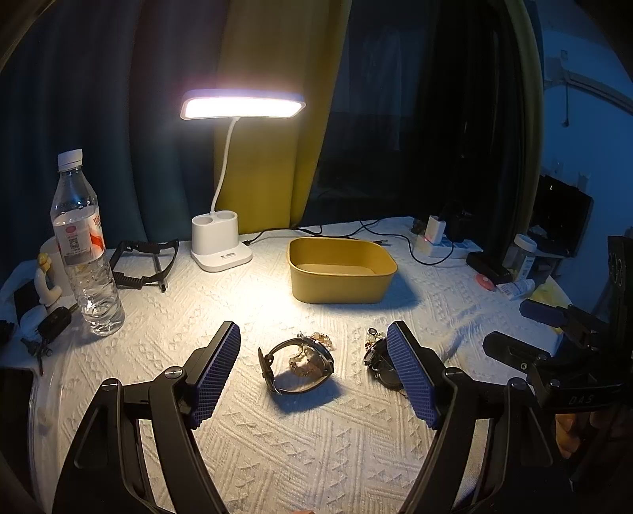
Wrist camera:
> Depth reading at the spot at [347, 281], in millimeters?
About 323 millimeters.
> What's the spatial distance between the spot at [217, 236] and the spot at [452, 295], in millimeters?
About 441 millimeters.
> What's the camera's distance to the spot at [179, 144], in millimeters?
About 372 millimeters.
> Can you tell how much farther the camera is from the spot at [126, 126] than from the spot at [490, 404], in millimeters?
About 236 millimeters.
